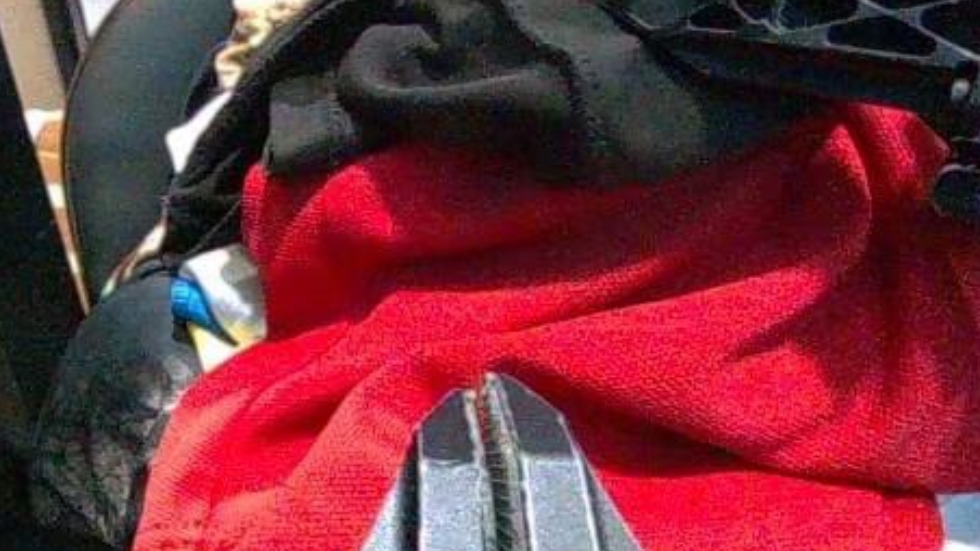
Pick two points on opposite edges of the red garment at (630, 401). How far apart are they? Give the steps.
True span ≈ 17.2 cm
Opposite edges: (263, 273), (932, 507)
Span in pixels = √((932 − 263)² + (507 − 273)²) = 709 px
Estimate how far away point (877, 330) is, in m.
0.187
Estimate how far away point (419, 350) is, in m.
0.195
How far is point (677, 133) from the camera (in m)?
0.175
